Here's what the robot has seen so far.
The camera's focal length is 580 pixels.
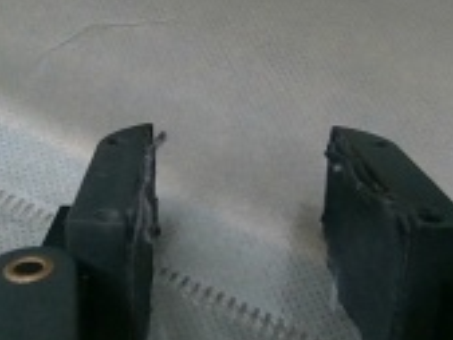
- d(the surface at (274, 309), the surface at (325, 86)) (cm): 5
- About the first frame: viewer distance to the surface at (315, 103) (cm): 12
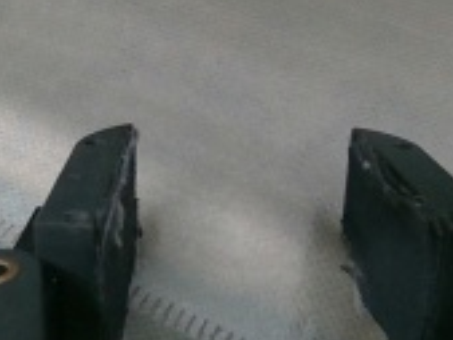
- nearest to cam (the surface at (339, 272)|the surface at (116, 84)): surface at (339, 272)
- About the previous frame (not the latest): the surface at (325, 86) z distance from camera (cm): 12
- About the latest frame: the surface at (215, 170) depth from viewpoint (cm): 10
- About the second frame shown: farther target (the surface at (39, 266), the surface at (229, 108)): surface at (229, 108)
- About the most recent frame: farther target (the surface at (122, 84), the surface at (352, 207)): surface at (122, 84)
